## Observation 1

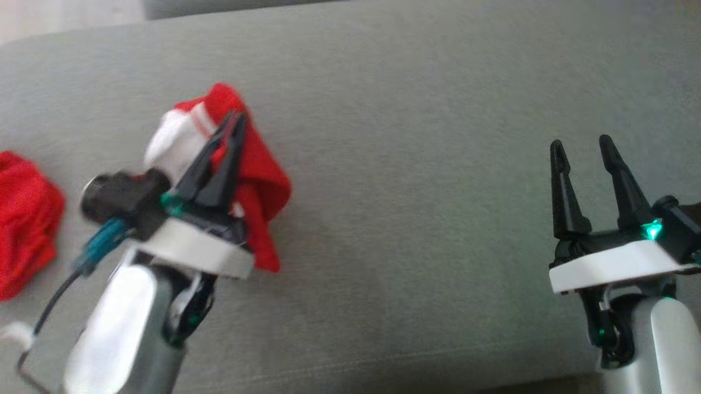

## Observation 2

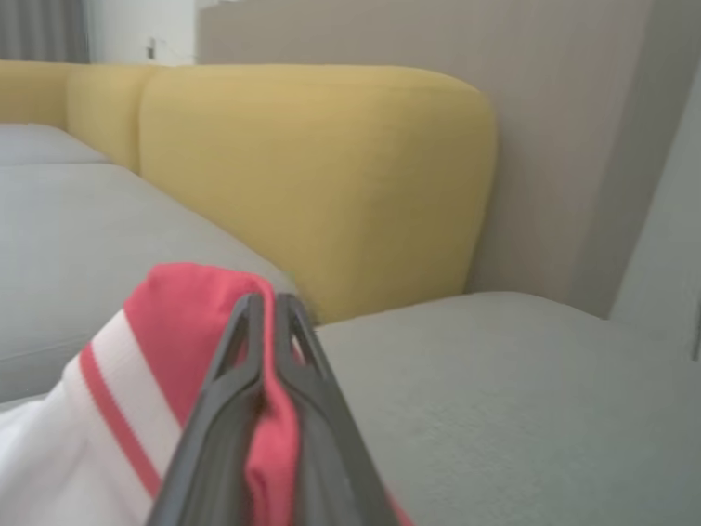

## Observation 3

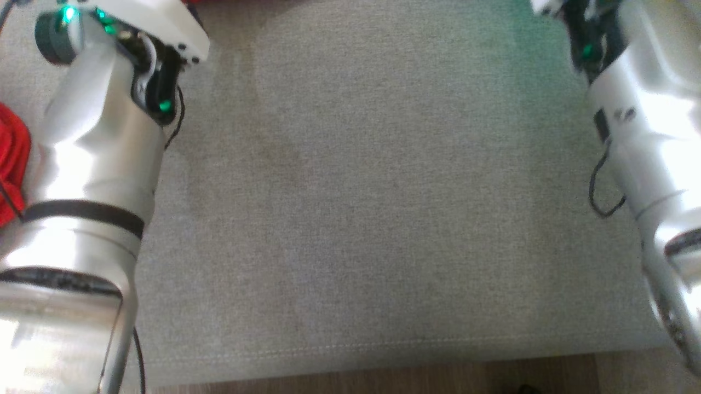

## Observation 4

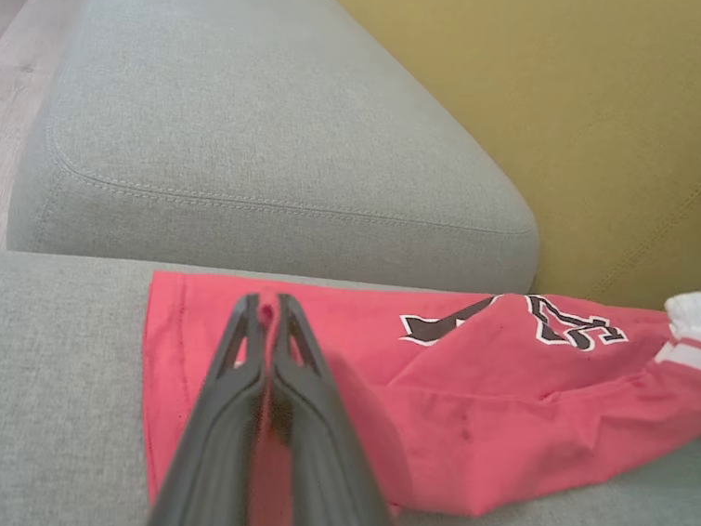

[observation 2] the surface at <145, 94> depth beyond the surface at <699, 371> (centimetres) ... 78
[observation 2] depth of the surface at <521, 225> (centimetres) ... 86
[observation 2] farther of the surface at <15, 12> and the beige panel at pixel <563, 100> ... surface at <15, 12>
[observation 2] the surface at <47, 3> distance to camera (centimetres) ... 277
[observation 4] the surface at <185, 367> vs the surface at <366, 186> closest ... surface at <185, 367>
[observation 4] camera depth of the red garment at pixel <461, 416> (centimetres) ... 21
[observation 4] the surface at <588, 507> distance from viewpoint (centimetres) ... 22
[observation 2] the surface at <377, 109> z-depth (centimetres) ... 69
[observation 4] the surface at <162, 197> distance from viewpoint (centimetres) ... 35
